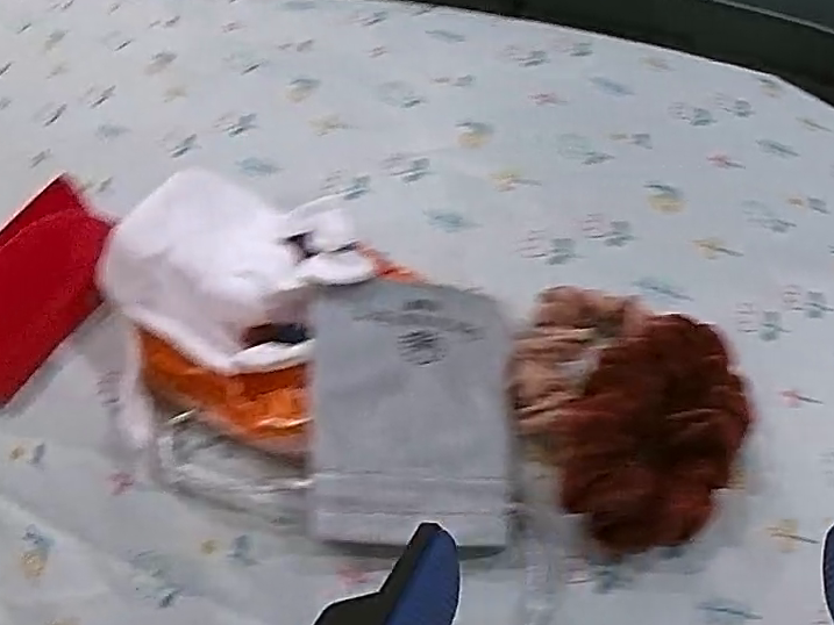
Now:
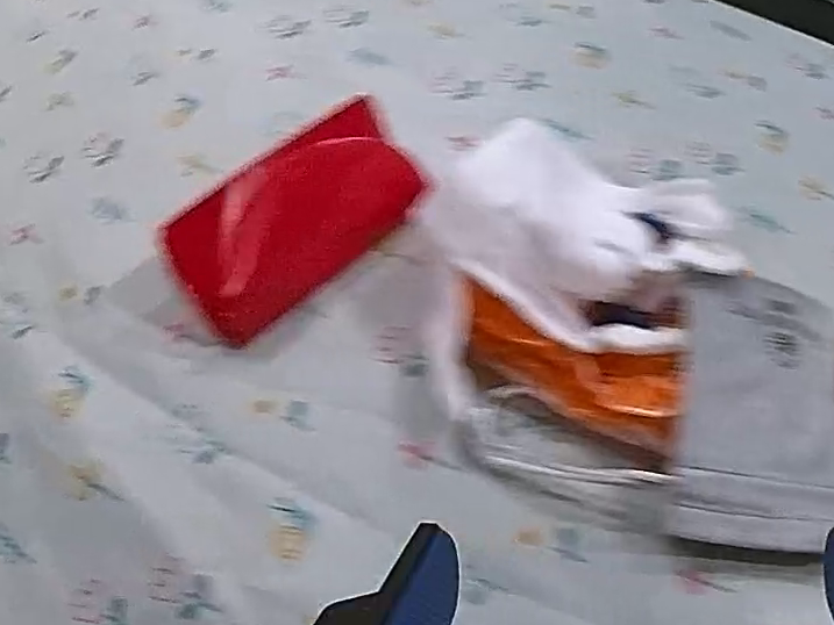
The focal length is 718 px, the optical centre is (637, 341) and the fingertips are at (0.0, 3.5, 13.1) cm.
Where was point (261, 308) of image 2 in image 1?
[12, 370]
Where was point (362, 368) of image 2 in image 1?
[86, 411]
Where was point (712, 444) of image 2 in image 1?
[344, 447]
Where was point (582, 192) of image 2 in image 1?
[239, 227]
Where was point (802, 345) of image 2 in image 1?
[448, 340]
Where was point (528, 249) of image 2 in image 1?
[180, 289]
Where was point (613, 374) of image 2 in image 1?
[255, 391]
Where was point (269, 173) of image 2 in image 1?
out of view
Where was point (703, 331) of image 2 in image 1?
[327, 341]
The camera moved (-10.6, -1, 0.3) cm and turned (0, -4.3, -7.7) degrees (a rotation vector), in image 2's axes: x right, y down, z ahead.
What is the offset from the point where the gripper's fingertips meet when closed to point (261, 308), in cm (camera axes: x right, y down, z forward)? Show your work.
Match in image 1: (12, 370)
Lens distortion: too large to triangulate
Depth ~ 21.5 cm
Right of the camera ~ -12.5 cm
Down from the camera ~ -1.1 cm
From the fingertips = (right, down, depth) - fingertips = (-12.5, -1.1, 21.5) - (0.0, 3.5, 13.1) = (-12.5, -4.6, 8.4) cm
Is that point where the fingertips would close? no
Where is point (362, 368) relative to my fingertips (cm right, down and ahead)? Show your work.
Match in image 1: (86, 411)
Lens distortion: too large to triangulate
Depth ~ 22.7 cm
Right of the camera ~ -9.2 cm
Down from the camera ~ 0.9 cm
From the fingertips = (right, down, depth) - fingertips = (-9.2, 0.9, 22.7) - (0.0, 3.5, 13.1) = (-9.2, -2.6, 9.6) cm
Is that point where the fingertips would close? no
